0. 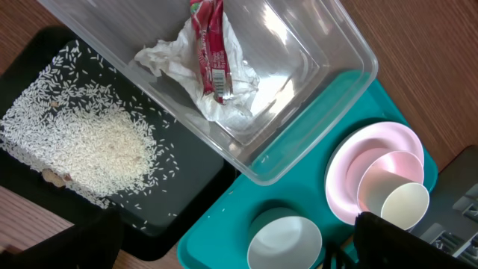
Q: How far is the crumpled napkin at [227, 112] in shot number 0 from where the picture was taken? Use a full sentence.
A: From where the picture was taken, the crumpled napkin at [227, 112] in shot number 0 is about 30cm away.
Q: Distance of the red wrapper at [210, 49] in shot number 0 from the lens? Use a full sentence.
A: The distance between the camera and the red wrapper at [210, 49] in shot number 0 comes out to 27cm.
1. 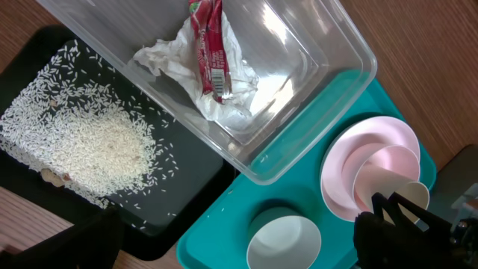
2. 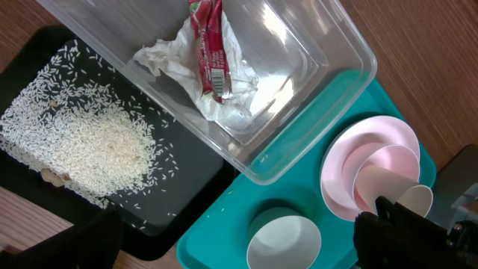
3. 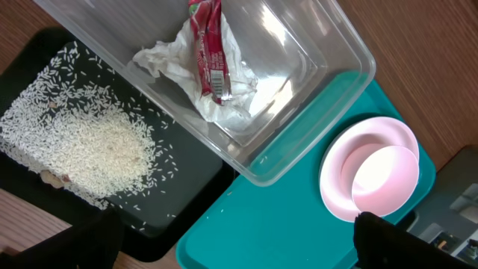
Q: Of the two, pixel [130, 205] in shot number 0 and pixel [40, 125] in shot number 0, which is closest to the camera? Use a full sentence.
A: For pixel [130, 205] in shot number 0 versus pixel [40, 125] in shot number 0, closer to the camera is pixel [40, 125] in shot number 0.
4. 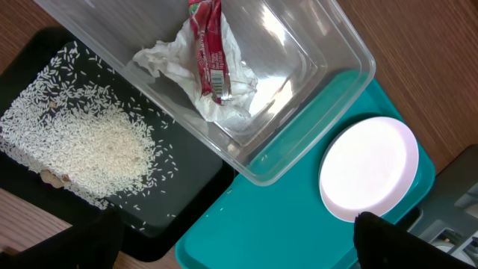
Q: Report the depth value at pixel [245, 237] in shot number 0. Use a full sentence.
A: Pixel [245, 237] in shot number 0 appears at a camera distance of 40cm.
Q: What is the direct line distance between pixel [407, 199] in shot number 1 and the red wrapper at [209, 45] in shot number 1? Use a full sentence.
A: As the crow flies, pixel [407, 199] in shot number 1 to the red wrapper at [209, 45] in shot number 1 is 33cm.
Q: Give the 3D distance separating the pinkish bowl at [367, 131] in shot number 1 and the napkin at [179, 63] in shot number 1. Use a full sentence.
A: The distance separating the pinkish bowl at [367, 131] in shot number 1 and the napkin at [179, 63] in shot number 1 is roughly 30cm.
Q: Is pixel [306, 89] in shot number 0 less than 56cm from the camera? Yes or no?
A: Yes
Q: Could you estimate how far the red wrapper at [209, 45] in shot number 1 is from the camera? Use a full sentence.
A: Judging by eye, the red wrapper at [209, 45] in shot number 1 is 27cm from the camera.
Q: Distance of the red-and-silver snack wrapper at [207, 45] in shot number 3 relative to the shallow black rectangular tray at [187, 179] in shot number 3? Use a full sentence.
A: Measured in 3D, the distance from the shallow black rectangular tray at [187, 179] in shot number 3 to the red-and-silver snack wrapper at [207, 45] in shot number 3 is 19cm.
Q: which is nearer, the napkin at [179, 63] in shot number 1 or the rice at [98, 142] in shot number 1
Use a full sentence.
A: The napkin at [179, 63] in shot number 1 and the rice at [98, 142] in shot number 1 differ in depth, and the closer of them is the napkin.
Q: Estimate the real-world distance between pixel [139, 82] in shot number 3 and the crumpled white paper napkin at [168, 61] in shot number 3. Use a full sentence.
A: Pixel [139, 82] in shot number 3 and the crumpled white paper napkin at [168, 61] in shot number 3 sit about 6cm from each other.
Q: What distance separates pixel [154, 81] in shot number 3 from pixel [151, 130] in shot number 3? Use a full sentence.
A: The distance of pixel [154, 81] in shot number 3 from pixel [151, 130] in shot number 3 is about 7cm.
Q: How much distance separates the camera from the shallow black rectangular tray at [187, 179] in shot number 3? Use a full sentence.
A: The camera depth at the shallow black rectangular tray at [187, 179] in shot number 3 is 35cm.
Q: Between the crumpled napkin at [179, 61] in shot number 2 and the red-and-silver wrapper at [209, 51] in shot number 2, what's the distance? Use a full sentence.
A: A straight line from the crumpled napkin at [179, 61] in shot number 2 to the red-and-silver wrapper at [209, 51] in shot number 2 would be 4cm long.
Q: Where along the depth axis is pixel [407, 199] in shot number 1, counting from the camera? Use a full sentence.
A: The estimated depth of pixel [407, 199] in shot number 1 from the camera is 33cm.
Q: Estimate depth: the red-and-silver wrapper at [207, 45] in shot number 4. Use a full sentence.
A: The camera sees the red-and-silver wrapper at [207, 45] in shot number 4 at a depth of 27cm.
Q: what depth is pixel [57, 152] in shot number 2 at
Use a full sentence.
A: Seen from the camera, pixel [57, 152] in shot number 2 lies at a depth of 31cm.
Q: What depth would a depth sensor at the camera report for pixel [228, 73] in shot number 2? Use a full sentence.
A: Pixel [228, 73] in shot number 2 is at a depth of 29cm.
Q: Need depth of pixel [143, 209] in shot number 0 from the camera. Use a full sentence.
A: The distance from the camera to pixel [143, 209] in shot number 0 is 35cm.
